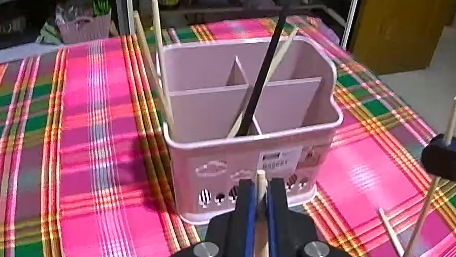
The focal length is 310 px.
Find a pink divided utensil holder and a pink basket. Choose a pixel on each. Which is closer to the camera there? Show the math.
Pink divided utensil holder: pixel (211, 77), depth: about 29.8 cm
Pink basket: pixel (87, 29), depth: about 103.4 cm
Compare the depths: 29.8 < 103.4
Closer to the camera: pink divided utensil holder
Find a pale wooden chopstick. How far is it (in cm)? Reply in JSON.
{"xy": [411, 243], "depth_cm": 21.5}
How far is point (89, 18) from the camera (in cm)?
101.0
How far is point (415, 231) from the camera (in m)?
0.212
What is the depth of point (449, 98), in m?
1.810
